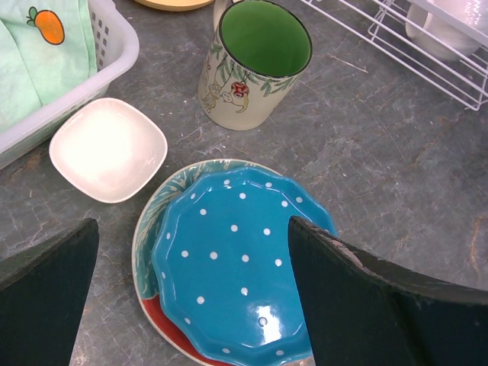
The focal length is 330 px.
Q: lateral offset of the beige mug at (258, 56) from the end effector's fingertips.
a. 0.081 meters right
b. 0.081 meters left
Answer: a. 0.081 meters right
How far does the TCP still need to travel forward to reach the level of the beige mug at (258, 56)?
a. 0.294 meters
b. 0.188 meters
Answer: a. 0.294 meters
How far across, left or right, is the small square white bowl at (108, 145) from the jaws?
a. 0.091 meters left
b. 0.091 meters right
Answer: a. 0.091 meters left
Is the blue white-dotted scalloped plate at (220, 253) right of the gripper or left of it?
a. right
b. left
Answer: a. right
